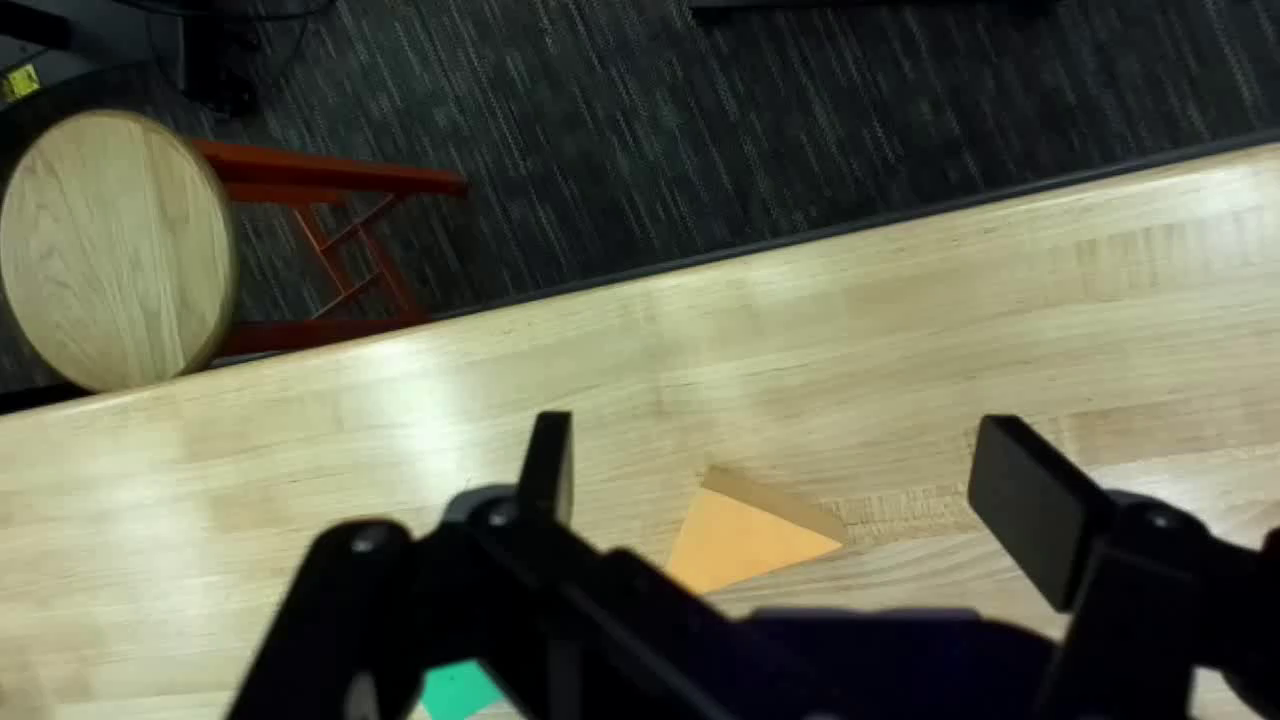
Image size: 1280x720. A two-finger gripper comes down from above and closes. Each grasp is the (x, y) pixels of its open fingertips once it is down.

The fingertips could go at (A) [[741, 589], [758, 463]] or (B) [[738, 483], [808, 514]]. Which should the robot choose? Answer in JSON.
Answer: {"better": "A", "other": "too_narrow"}

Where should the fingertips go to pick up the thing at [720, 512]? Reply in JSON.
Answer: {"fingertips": [[734, 593], [782, 473]]}

